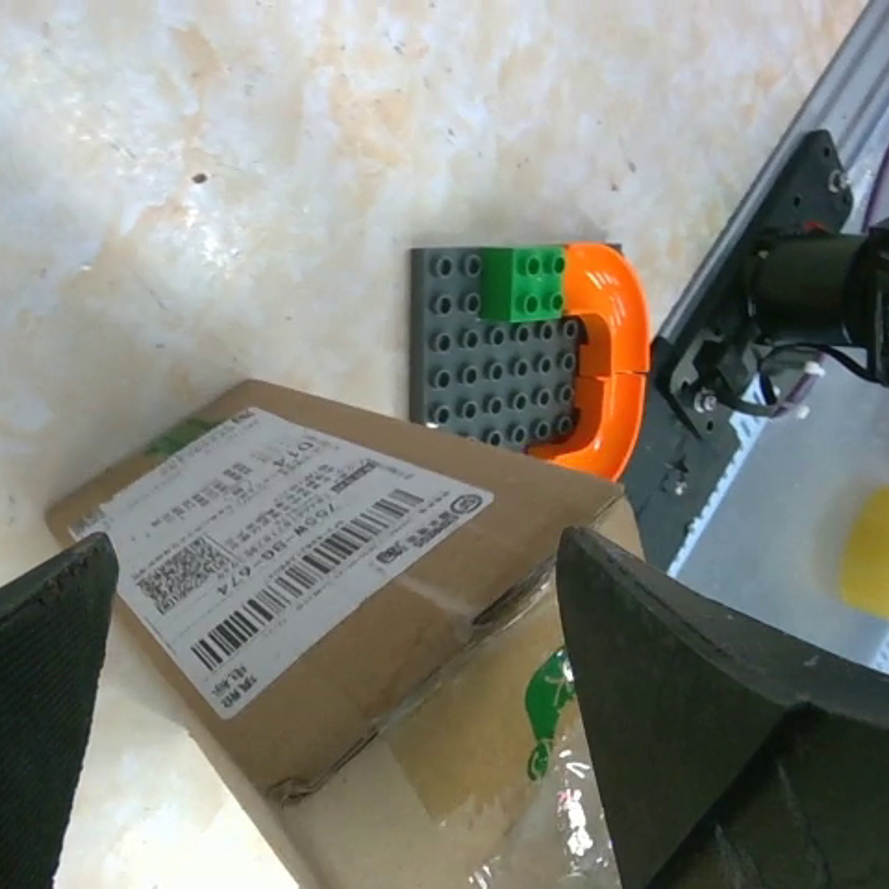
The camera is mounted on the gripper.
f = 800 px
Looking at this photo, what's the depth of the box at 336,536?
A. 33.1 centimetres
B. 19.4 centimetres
B.
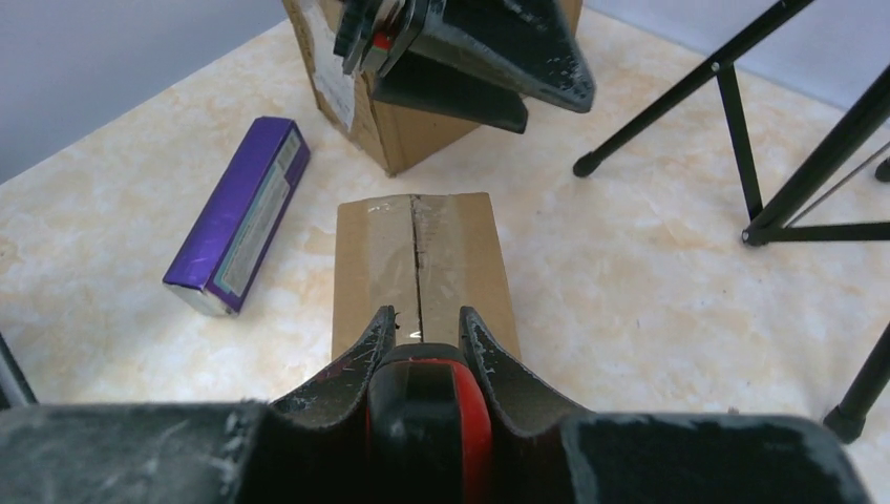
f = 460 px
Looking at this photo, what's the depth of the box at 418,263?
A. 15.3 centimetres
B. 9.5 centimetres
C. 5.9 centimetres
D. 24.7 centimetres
D.
